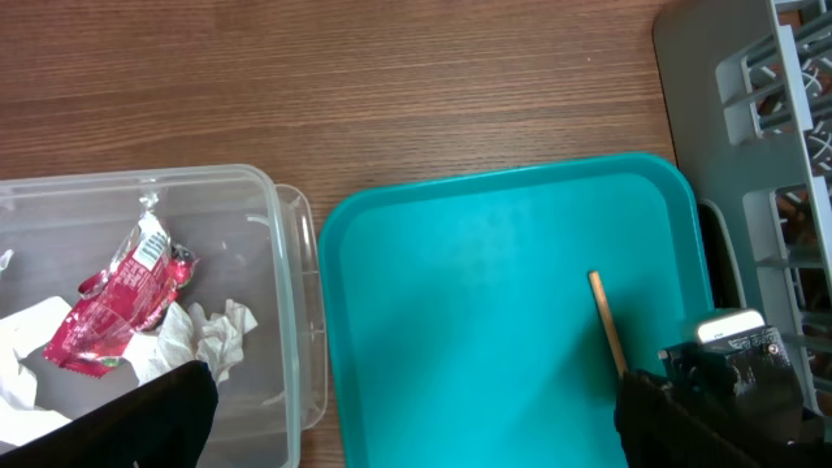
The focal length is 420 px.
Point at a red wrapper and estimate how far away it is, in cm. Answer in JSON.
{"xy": [128, 294], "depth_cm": 29.7}
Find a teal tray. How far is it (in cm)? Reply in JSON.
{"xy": [475, 365], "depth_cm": 33.8}
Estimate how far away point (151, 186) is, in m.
0.24
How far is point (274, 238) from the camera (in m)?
0.24
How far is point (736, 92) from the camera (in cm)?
29.5
